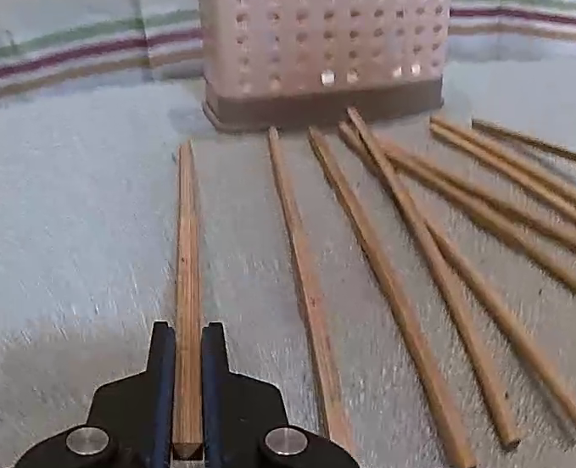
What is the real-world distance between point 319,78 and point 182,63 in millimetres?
225

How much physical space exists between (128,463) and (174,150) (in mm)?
255

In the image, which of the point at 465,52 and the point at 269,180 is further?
the point at 465,52

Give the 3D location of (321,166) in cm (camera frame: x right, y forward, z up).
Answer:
(2.0, 30.4, 3.9)

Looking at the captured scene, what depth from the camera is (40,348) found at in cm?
17.7

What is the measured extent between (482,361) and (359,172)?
0.482 ft

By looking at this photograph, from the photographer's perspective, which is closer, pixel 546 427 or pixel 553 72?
pixel 546 427

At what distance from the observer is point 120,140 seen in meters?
0.324

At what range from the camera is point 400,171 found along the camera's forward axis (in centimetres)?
30.1

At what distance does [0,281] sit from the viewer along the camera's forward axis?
20.7 cm

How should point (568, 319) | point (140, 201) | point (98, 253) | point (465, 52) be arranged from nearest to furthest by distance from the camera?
point (568, 319) < point (98, 253) < point (140, 201) < point (465, 52)

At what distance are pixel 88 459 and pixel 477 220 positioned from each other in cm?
23.0

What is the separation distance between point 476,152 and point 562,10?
437 mm

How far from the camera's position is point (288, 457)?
7.8cm

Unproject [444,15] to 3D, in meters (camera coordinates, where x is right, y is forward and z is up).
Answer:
(0.122, 0.354, 0.158)

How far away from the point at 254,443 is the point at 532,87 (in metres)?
0.456

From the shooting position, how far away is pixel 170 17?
48.1cm

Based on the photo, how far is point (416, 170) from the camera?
0.951 ft

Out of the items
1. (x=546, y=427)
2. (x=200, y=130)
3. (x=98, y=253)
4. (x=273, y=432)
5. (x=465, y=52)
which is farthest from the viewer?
(x=465, y=52)

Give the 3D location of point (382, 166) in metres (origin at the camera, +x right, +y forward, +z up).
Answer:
(0.053, 0.285, 0.036)

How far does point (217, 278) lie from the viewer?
217mm

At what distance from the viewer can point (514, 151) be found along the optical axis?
0.327 meters

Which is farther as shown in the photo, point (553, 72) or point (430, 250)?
point (553, 72)
